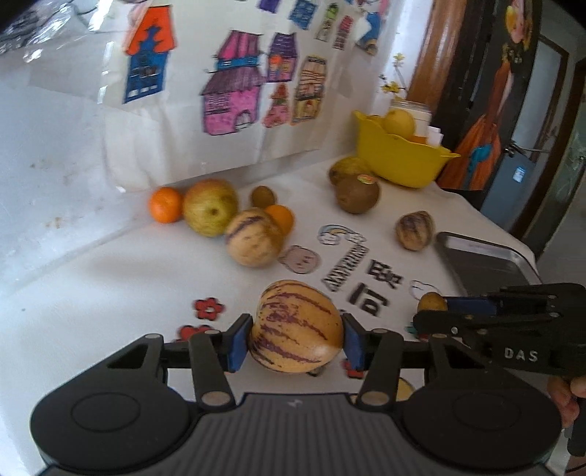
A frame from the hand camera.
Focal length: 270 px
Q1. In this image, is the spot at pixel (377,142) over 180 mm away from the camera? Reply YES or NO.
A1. YES

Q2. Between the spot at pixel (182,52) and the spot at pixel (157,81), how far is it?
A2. 32 mm

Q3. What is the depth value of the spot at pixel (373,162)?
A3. 463 mm

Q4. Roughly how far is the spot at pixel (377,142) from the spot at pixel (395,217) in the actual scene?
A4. 154 mm

